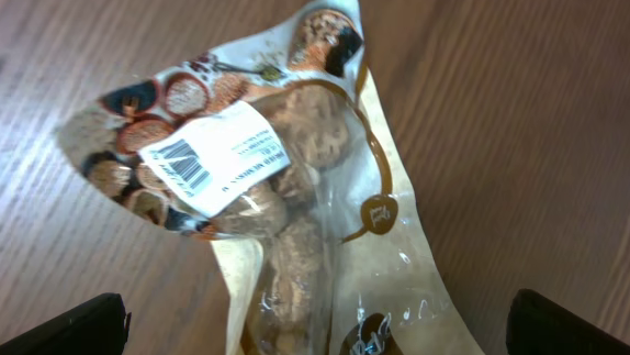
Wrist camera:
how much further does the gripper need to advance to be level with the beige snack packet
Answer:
64 mm
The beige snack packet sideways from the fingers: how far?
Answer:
left 21 mm
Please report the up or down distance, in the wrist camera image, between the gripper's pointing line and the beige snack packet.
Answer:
up 24 mm
